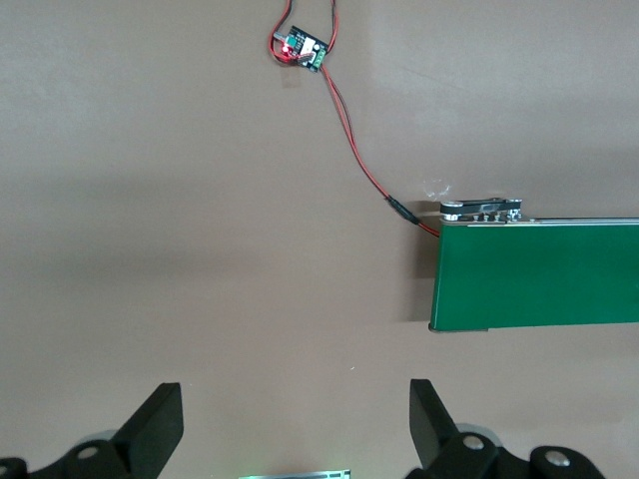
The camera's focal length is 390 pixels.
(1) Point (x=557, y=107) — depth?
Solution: 52.5 cm.
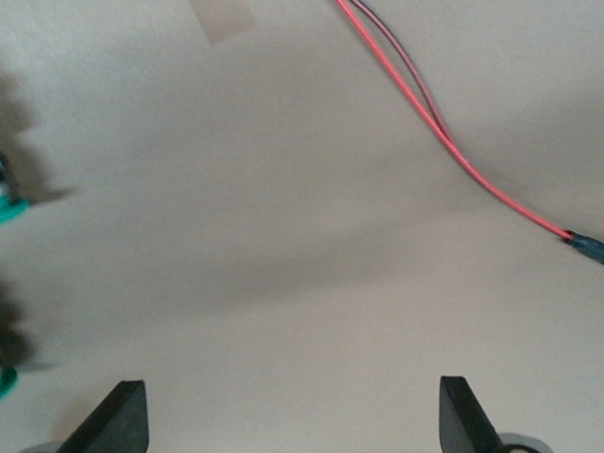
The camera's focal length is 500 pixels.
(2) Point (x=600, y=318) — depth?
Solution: 27.0 cm.
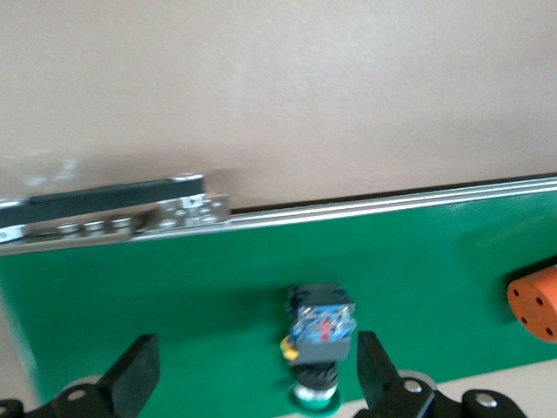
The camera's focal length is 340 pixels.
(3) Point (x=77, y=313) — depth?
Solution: 19.7 cm.
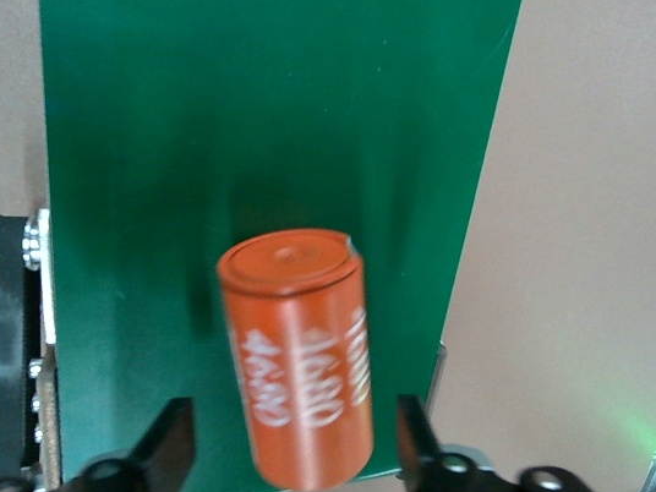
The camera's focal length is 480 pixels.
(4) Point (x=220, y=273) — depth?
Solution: 14.8 cm.
